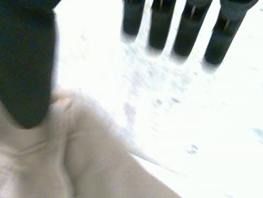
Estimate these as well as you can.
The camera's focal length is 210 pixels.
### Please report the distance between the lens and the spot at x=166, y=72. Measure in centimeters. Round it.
That's 52 cm.

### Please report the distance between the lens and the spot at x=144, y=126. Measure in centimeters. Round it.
That's 54 cm.

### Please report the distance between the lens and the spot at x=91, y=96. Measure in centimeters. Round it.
That's 60 cm.

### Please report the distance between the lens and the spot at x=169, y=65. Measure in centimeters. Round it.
That's 52 cm.

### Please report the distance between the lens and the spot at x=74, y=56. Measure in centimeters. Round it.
That's 62 cm.

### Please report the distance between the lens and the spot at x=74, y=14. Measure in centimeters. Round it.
That's 62 cm.

